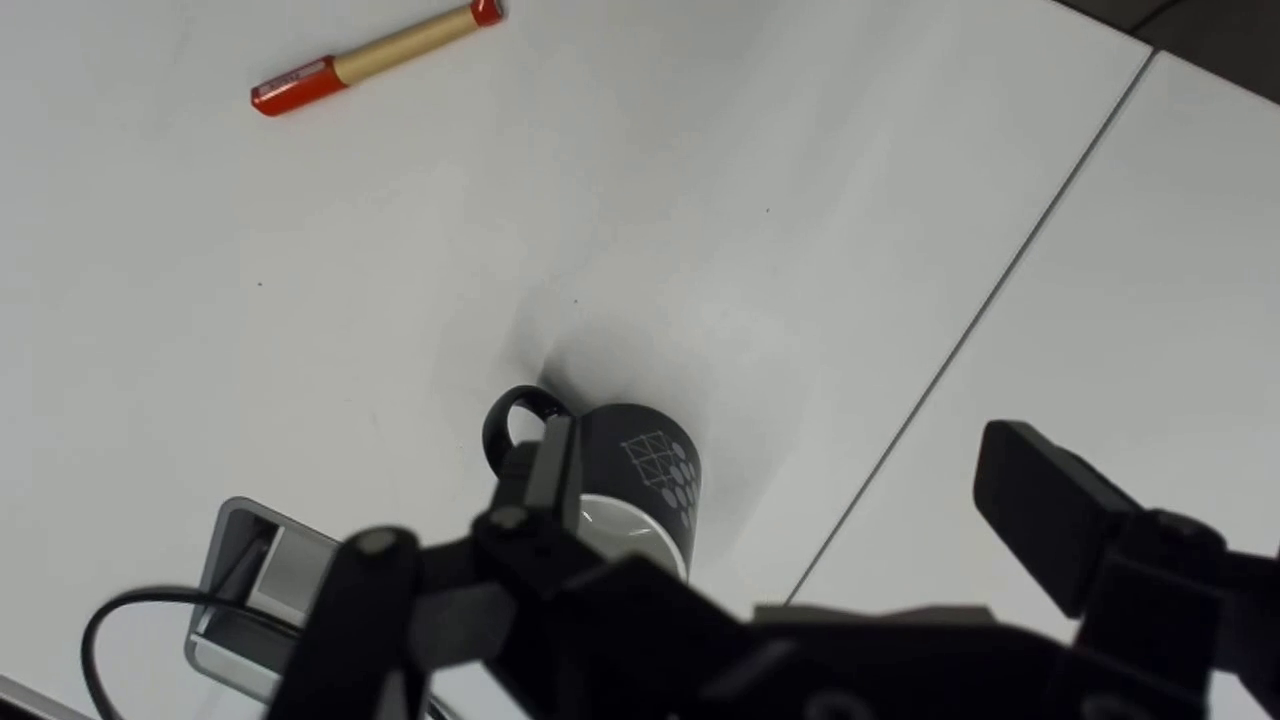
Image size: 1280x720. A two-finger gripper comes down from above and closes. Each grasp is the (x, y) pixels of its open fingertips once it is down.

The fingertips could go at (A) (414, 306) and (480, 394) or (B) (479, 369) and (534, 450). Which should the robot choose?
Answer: B

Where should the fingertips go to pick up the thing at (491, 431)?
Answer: [[494, 361], [544, 444]]

